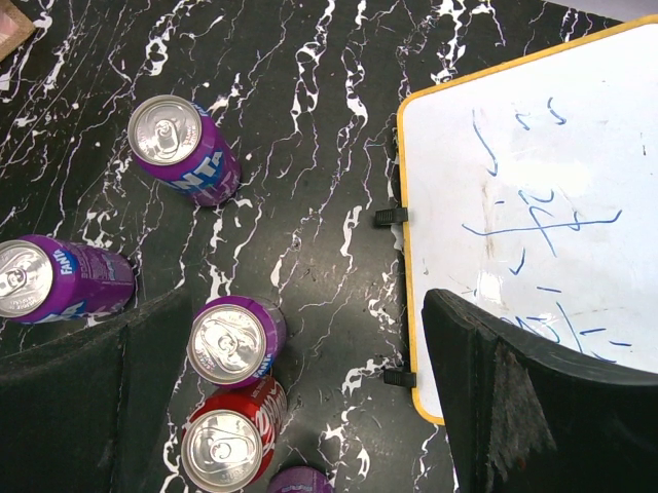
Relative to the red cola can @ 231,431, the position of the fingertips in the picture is higher.
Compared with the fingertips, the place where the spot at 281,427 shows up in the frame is lower.
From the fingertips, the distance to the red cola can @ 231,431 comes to 16.8 cm.
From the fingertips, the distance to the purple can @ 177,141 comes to 20.0 cm.
